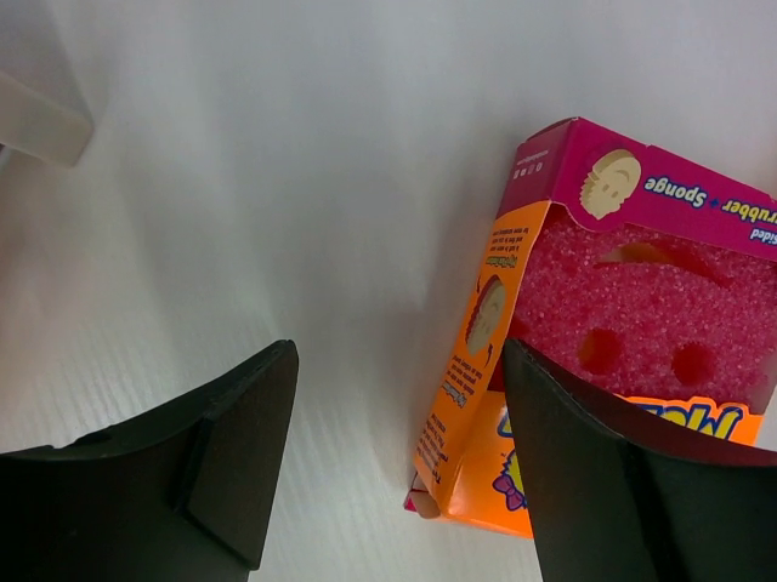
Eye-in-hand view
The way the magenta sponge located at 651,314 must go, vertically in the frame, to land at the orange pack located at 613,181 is up.
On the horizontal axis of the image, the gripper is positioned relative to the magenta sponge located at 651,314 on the left.
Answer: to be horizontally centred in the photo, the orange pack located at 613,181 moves left.
